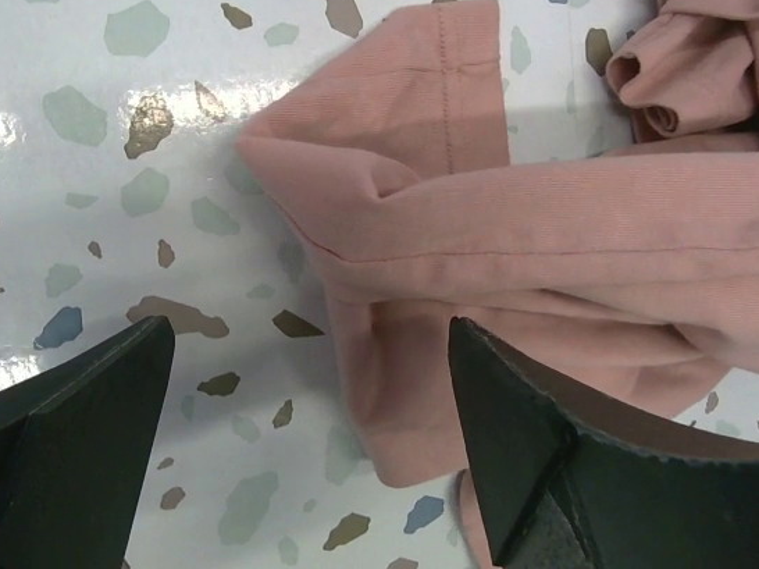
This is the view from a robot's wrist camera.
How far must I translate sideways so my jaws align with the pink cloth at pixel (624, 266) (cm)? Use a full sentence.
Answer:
Lining my fingers up with the pink cloth at pixel (624, 266) takes a sideways move of 9 cm right.
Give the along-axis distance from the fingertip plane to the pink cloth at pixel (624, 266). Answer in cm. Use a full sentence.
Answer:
The forward distance from the fingertips along the gripper's pointing direction to the pink cloth at pixel (624, 266) is 1 cm.
